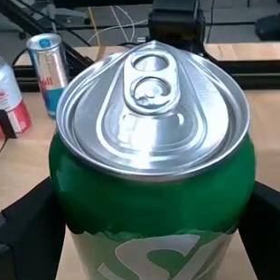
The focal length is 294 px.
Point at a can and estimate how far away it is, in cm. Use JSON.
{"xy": [151, 172], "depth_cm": 6.5}
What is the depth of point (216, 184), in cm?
7.0
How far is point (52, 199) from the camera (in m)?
0.084
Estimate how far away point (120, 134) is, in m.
0.073
